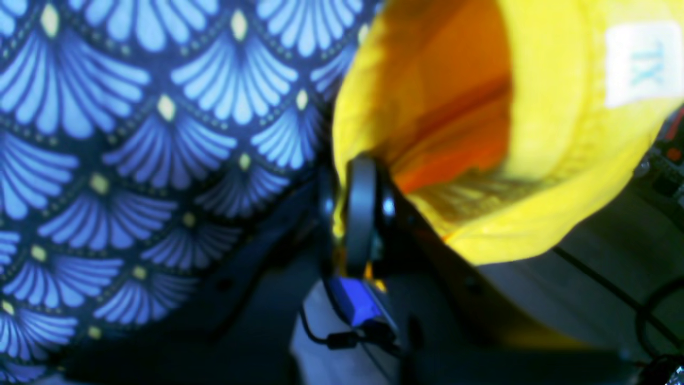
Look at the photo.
quick check: pixel (79, 71) or pixel (136, 274) closer to cam?
[a] pixel (79, 71)
[b] pixel (136, 274)
[a]

What's the distance from my viewpoint to pixel (273, 191)?
[a] 2.6 inches
[b] 4.4 inches
[b]

Out of pixel (496, 308) and pixel (246, 179), which one is the farther away?
[a] pixel (496, 308)
[b] pixel (246, 179)
[b]

